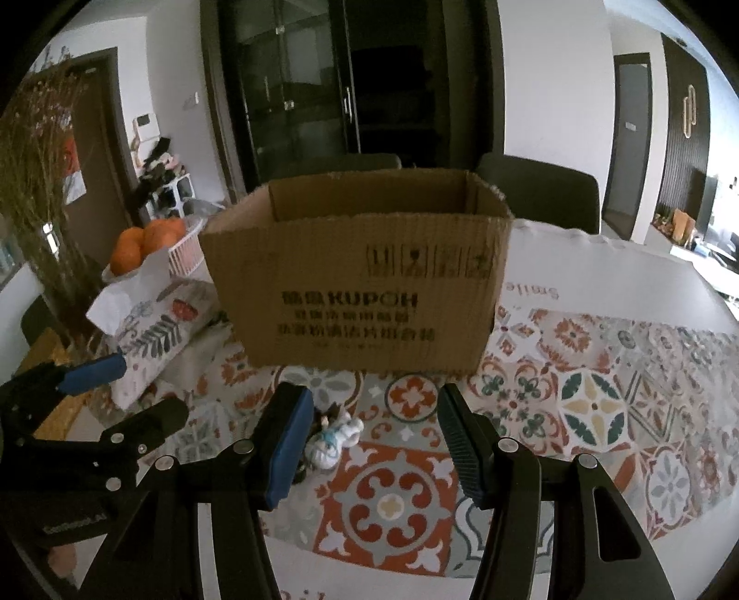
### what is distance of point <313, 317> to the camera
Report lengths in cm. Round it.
22 cm

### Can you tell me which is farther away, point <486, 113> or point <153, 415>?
Point <486, 113>

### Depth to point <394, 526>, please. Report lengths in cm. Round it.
16 cm

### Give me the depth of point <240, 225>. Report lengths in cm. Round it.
24 cm

